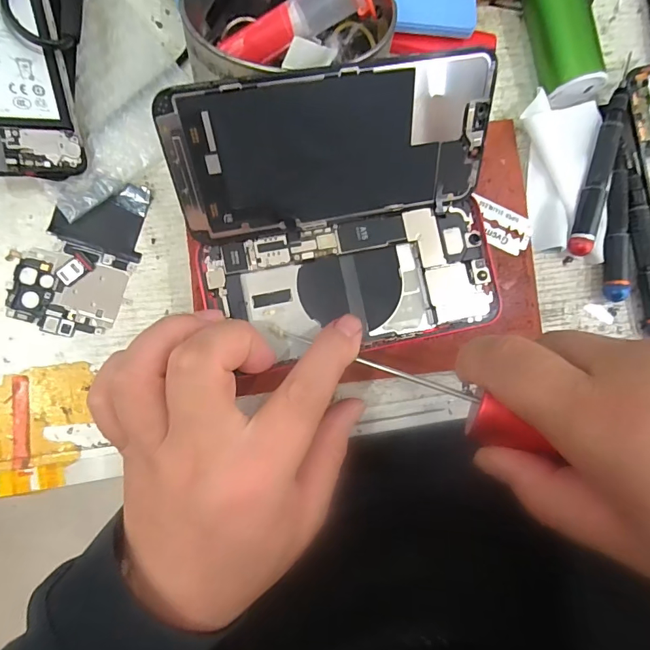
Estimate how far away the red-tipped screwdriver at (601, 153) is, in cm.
27.1
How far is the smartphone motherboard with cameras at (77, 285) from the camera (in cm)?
23.9
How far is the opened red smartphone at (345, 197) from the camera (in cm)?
20.5
